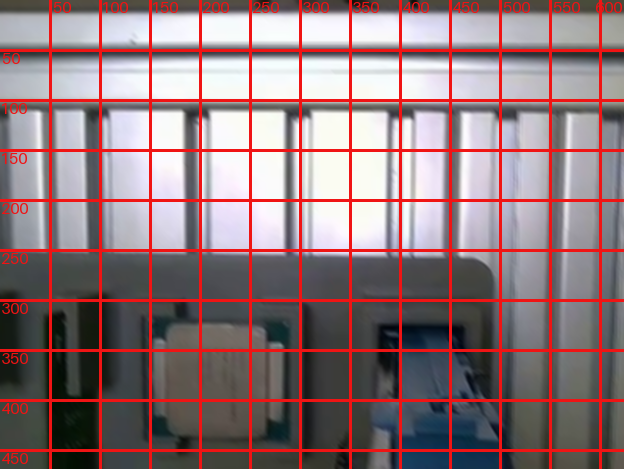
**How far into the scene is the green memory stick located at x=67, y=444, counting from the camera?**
Its depth is about 240 mm.

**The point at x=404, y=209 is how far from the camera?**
About 249 mm.

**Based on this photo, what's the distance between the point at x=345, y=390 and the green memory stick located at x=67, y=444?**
I'd say 103 mm.

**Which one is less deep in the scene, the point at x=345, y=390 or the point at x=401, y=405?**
The nearer one is the point at x=401, y=405.

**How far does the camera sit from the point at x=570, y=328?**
About 241 mm from the camera.

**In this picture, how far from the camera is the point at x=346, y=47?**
Depth: 250 mm.

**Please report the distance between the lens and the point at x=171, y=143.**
The camera is 260 mm from the point at x=171, y=143.

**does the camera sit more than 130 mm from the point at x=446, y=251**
Yes.

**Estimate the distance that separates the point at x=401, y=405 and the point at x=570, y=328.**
It's about 136 mm.

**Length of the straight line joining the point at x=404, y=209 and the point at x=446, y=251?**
23 mm or so.

